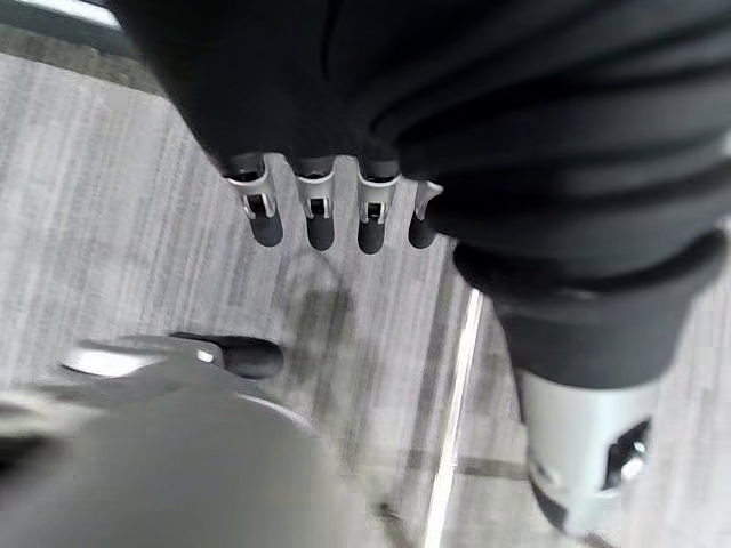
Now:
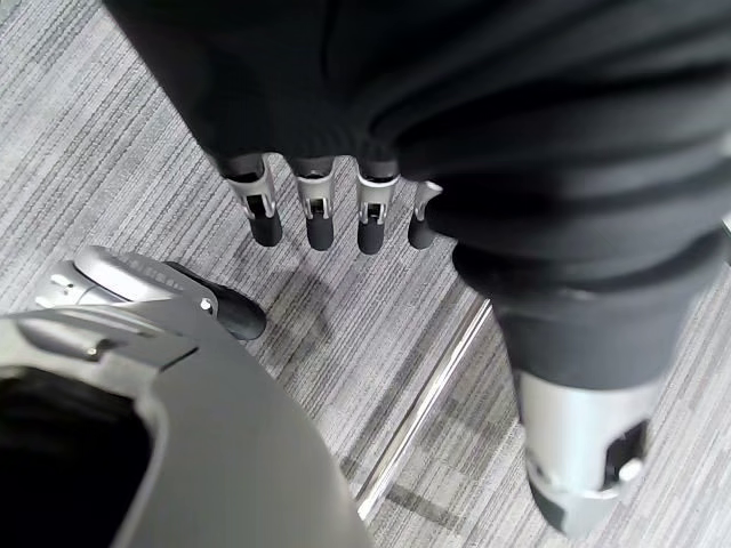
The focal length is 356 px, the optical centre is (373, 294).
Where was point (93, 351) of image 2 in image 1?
moved
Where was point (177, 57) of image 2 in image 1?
on the gripper
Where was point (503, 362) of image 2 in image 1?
hidden
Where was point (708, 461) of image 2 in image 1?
out of view
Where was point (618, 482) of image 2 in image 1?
on the gripper
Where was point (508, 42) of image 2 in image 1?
on the gripper
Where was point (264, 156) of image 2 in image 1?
on the gripper
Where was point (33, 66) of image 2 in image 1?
out of view
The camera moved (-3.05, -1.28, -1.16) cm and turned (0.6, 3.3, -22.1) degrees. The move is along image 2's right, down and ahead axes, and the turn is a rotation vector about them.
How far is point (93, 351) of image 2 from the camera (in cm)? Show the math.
Match in image 1: it moved, so can't triangulate
Depth by eye ≈ 15.0 cm
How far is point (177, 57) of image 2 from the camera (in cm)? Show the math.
Match in image 1: it moves with the camera, so can't triangulate
Depth by eye ≈ 8.5 cm
